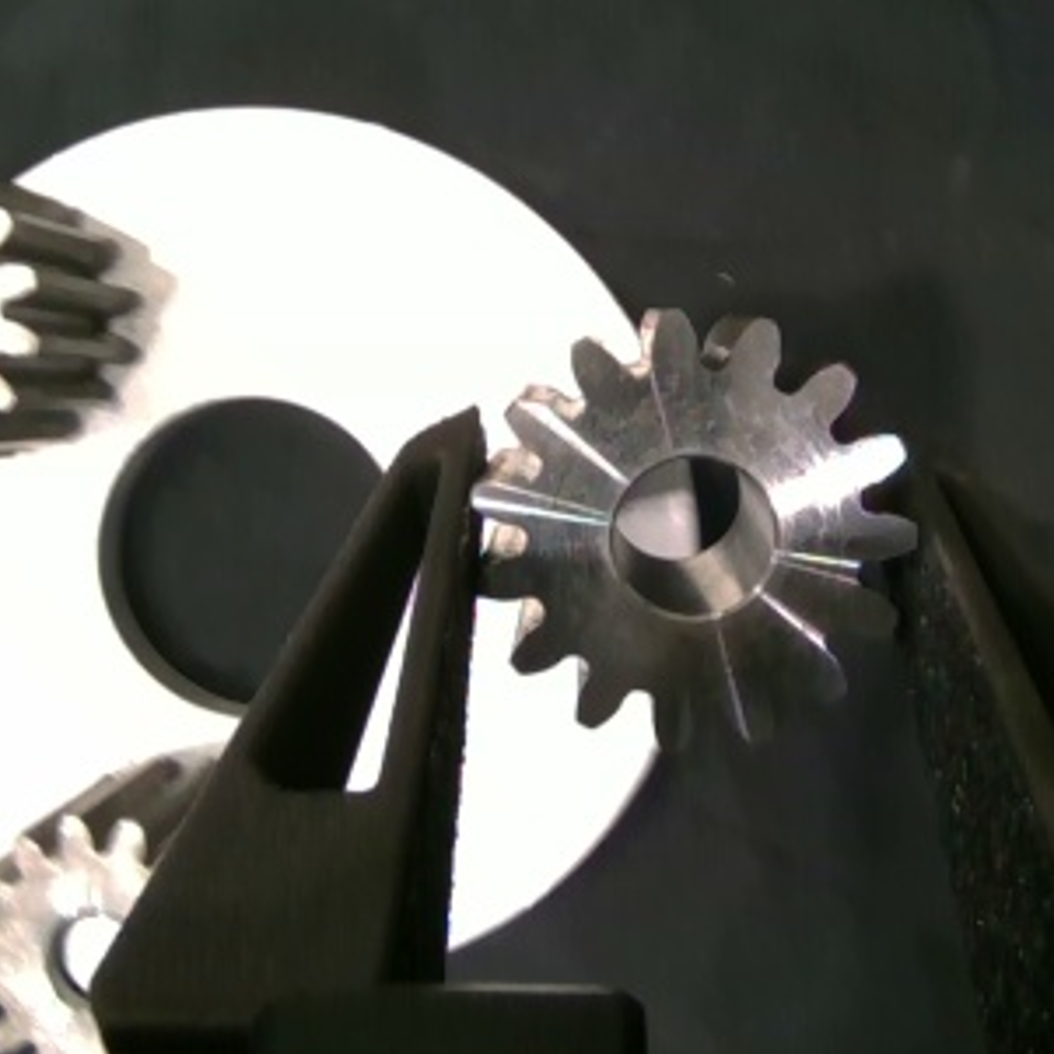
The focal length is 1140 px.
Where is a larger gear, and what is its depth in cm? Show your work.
Pixel: (660, 597)
Opposite edges: (671, 314), (717, 710)
Size in the image = √((717 - 671)² + (710 - 314)²) = 399 px
Actual size ≈ 3.7 cm
Distance from the camera = focal length · actual size / size in the image = 1140 · 3.7 / 399 = 10.6 cm
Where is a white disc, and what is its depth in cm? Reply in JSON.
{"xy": [379, 295], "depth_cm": 17.5}
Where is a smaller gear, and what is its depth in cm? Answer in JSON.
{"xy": [61, 894], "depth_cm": 15.5}
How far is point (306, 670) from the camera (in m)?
0.087
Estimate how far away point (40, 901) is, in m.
0.155
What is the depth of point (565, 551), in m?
0.107
